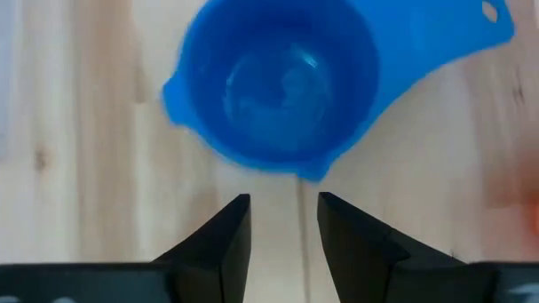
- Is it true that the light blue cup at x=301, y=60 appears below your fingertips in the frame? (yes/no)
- No.
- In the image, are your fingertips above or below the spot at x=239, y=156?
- The fingertips appear below the spot at x=239, y=156 in the image.
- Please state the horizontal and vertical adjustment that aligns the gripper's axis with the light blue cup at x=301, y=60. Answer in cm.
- The gripper should go 1.3 centimeters to the right and 5.1 centimeters up.
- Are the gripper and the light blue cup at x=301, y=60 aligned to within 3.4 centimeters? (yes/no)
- No.
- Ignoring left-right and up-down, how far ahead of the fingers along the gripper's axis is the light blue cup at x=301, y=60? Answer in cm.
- It's 6.8 centimeters.
